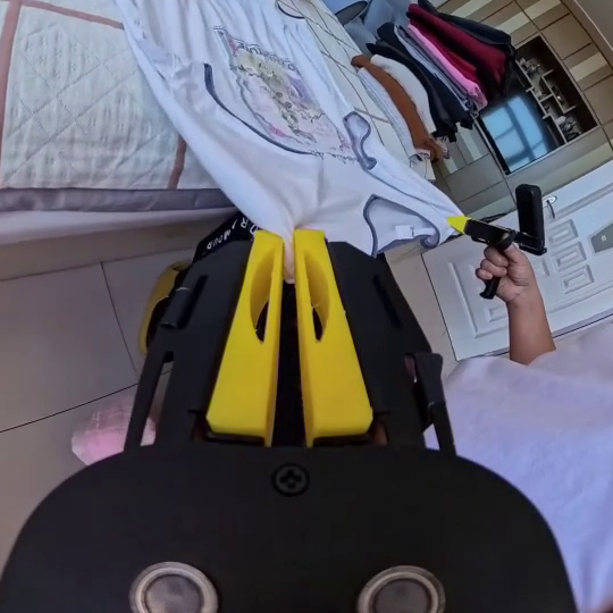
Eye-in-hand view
> How do pixel (472,1) and pixel (379,393) compare, which is closer to the camera?
Pixel (379,393)
> For this image, is pixel (291,453) less than 11 centimeters away from the camera? Return a boolean.
True
> How far away does pixel (27,218) sit from the point where this was shot?
22.9 centimeters
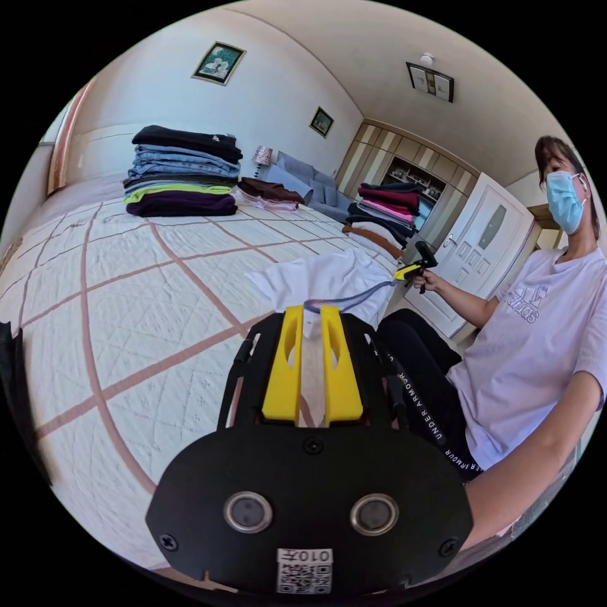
> How do pixel (451,221) and pixel (432,380) compare, which is closer to the camera?
Pixel (432,380)
> For this image, is pixel (337,193) less than 100 centimeters away from the camera? Return a boolean.
False
> How far away does pixel (275,290) sit from the point where this was shot?
32.7 centimeters
